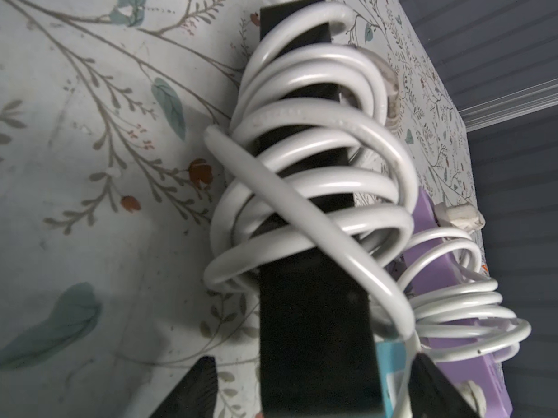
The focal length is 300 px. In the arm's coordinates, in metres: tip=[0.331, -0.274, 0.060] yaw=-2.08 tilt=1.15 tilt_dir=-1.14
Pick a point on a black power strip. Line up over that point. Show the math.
Black power strip: at (311, 312)
Spot straight below the gripper: (227, 360)
Offset right in the picture ≈ -0.017 m (measured parallel to the ground, though from here the point appears right of the landing spot)
Offset up in the picture ≈ 0.016 m
Picture right, in the arm's axes = (cos(yaw), sin(yaw)) = (cos(-2.08), sin(-2.08)) = (-0.487, -0.873)
Picture up, in the arm's axes = (-sin(yaw), cos(yaw)) = (0.873, -0.487)
Move = offset right × picture right + offset up × picture up = -0.017 × (-0.487, -0.873) + 0.016 × (0.873, -0.487) = (0.022, 0.007) m
New position = tip + move = (0.331, -0.274) + (0.022, 0.007) = (0.353, -0.267) m
Length of the move = √(0.022² + 0.007²) = 0.023 m
Lined up before moving (within 0.02 m)? 0.023 ≥ 0.02, so no
